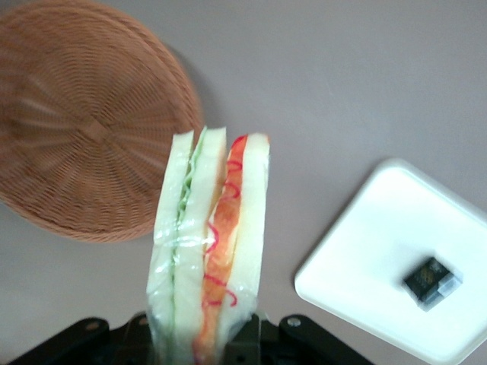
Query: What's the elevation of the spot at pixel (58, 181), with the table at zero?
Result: Its height is 1.5 centimeters.
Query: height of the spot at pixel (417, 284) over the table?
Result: Its height is 1.8 centimeters.
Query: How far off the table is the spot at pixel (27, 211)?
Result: Its height is 5.1 centimeters.
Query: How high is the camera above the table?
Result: The camera is at 42.0 centimeters.
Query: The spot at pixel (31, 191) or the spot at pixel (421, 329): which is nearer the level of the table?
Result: It's the spot at pixel (421, 329).
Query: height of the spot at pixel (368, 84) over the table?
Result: It's 0.0 centimeters up.
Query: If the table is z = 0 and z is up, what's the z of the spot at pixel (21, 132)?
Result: Its height is 1.5 centimeters.
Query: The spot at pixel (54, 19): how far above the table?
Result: Its height is 4.3 centimeters.
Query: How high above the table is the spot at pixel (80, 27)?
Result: Its height is 3.3 centimeters.
